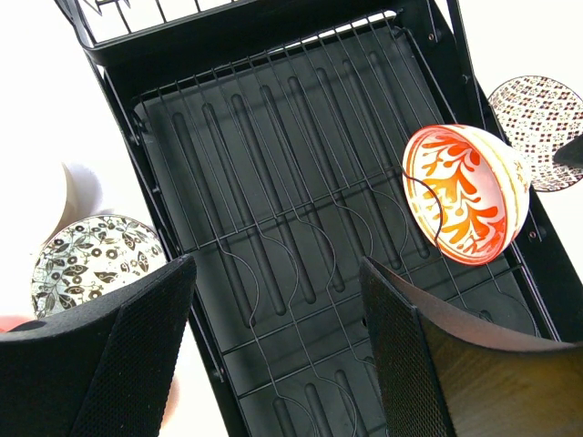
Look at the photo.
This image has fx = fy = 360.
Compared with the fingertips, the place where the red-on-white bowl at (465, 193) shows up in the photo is higher.
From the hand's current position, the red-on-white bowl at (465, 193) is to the right.
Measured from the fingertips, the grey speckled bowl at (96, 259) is 25.9 centimeters away.
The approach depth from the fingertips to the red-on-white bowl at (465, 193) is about 13.9 centimeters.
